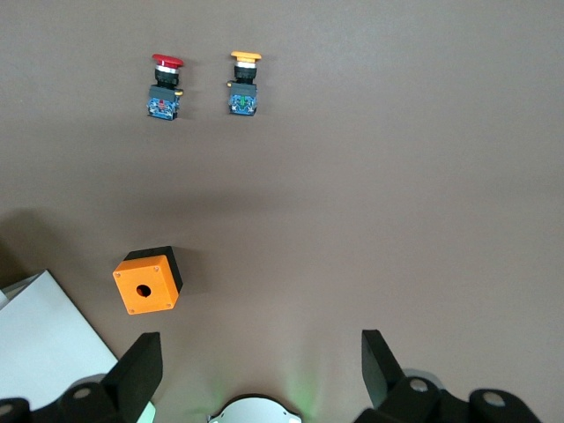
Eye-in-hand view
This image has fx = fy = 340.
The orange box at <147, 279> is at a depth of 19.7 inches.
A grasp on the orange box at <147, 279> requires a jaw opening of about 3.6 inches.
